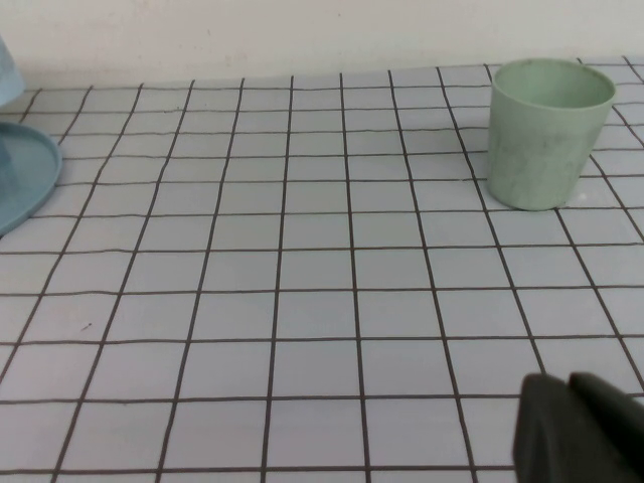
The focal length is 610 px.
Input: What is the maximum extent of the green cup?
A: 18.0 cm
B: 32.7 cm
C: 59.4 cm
D: 9.9 cm
Output: D
Input: Let me know the depth of the green cup.
A: 36.4 cm
B: 373.6 cm
C: 171.9 cm
D: 79.1 cm
Output: A
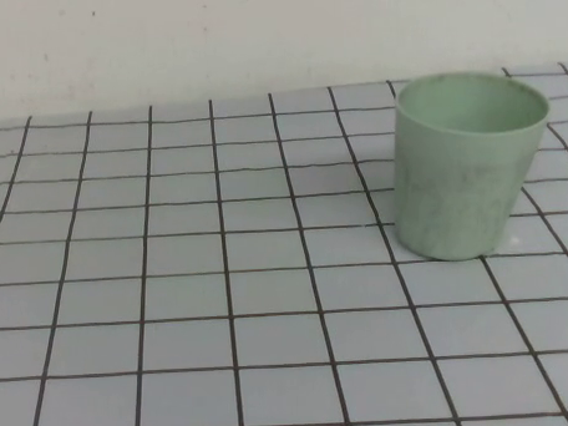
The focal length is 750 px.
Input: What is the maximum extent of the pale green cup?
A: 32.4 cm
B: 18.0 cm
C: 10.0 cm
Output: C
Input: Let me know the depth of the pale green cup.
A: 11.8 cm
B: 25.1 cm
C: 17.2 cm
D: 36.6 cm
Output: D
